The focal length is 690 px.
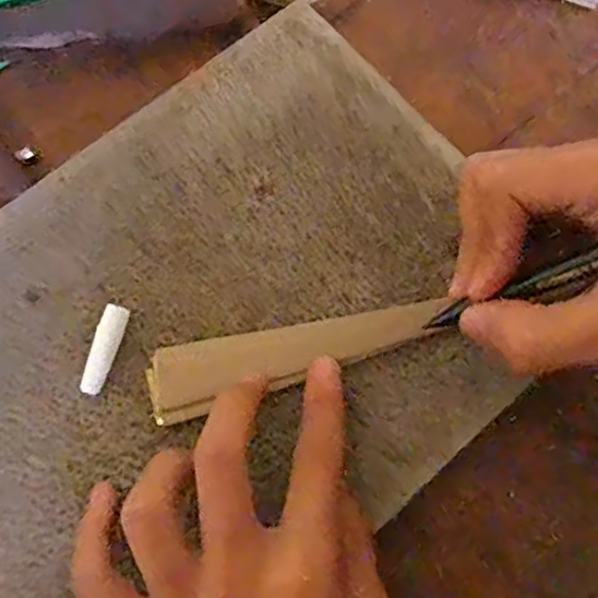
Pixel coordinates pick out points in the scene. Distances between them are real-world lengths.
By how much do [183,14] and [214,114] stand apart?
0.061 m

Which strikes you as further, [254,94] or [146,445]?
[254,94]

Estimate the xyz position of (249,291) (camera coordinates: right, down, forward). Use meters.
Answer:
(-0.022, -0.005, 0.317)

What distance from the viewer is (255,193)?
329 millimetres

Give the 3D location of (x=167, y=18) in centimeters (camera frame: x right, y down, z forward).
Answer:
(-7.0, -14.9, 34.7)

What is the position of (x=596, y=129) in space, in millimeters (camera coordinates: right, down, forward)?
(159, -91, 353)

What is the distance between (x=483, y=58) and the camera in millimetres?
364

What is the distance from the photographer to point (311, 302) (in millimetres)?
315

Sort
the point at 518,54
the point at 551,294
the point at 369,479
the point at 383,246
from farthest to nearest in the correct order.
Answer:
the point at 518,54 > the point at 383,246 > the point at 369,479 > the point at 551,294

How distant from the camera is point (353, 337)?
0.303m

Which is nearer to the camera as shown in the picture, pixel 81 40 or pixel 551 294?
pixel 551 294

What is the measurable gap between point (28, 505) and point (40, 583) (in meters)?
0.029

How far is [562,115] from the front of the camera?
35.5 centimetres

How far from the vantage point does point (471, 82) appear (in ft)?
1.191

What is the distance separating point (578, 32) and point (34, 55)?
0.962 feet

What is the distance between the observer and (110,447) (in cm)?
29.9

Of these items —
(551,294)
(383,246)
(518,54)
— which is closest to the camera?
(551,294)

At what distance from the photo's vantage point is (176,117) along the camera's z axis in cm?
33.9

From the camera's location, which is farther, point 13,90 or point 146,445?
point 13,90

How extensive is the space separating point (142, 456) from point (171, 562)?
0.189 feet

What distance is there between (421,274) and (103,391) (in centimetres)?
14.7

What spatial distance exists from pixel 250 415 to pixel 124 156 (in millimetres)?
146

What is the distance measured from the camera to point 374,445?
0.971ft
